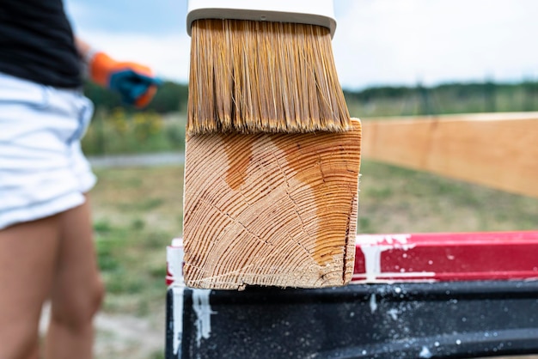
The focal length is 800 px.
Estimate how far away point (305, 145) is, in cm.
41.3
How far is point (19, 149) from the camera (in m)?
0.528
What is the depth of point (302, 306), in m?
0.464
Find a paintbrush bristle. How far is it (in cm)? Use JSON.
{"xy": [264, 79], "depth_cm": 40.7}
